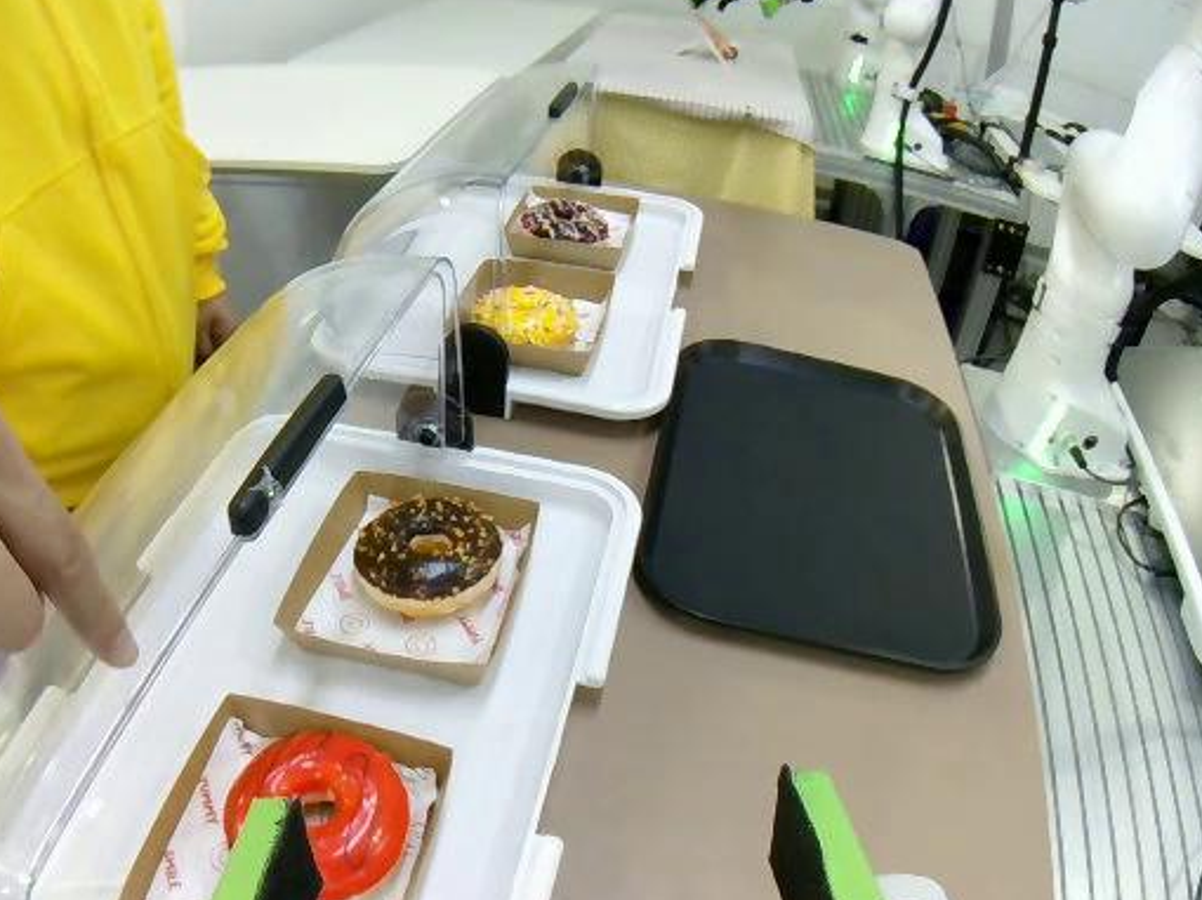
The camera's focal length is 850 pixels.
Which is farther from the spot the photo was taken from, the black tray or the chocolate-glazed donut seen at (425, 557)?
the black tray
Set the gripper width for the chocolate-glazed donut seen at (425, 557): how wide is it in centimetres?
9 cm
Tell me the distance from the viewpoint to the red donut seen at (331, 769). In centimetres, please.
41 cm
